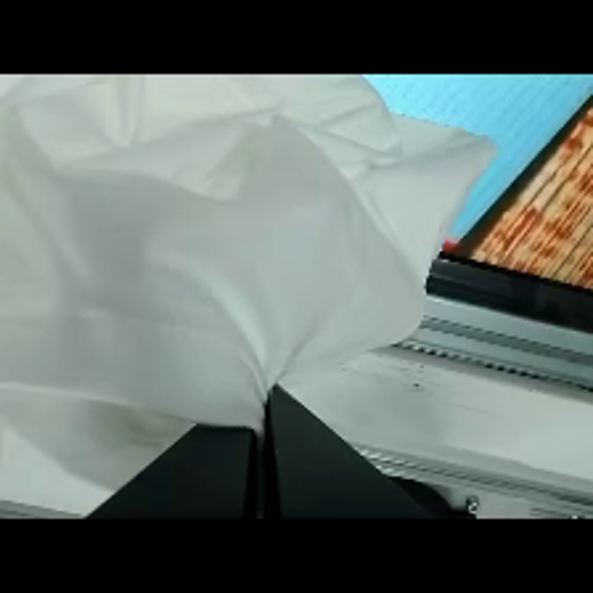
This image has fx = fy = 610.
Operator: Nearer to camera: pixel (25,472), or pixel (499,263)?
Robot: pixel (499,263)
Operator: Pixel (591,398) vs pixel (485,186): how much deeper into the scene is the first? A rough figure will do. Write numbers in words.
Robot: two inches
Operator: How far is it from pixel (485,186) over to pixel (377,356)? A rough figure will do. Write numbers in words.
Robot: five inches
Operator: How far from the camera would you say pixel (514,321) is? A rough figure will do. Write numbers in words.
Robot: fourteen inches
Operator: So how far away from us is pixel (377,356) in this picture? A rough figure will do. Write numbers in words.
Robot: fifteen inches
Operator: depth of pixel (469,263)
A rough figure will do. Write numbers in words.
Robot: fourteen inches
